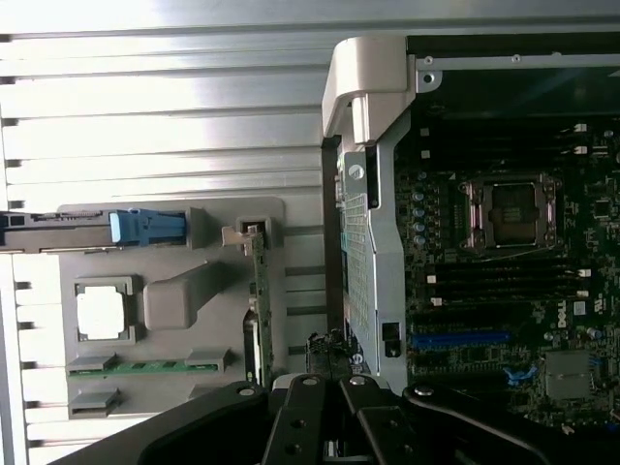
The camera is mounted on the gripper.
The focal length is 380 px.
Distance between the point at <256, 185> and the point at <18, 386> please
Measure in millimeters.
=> 311
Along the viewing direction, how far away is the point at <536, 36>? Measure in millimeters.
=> 211
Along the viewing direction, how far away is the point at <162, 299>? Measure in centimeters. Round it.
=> 23
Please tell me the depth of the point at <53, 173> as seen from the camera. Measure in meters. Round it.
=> 0.37
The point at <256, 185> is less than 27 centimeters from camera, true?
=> no
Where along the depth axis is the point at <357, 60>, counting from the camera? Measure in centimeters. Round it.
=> 21
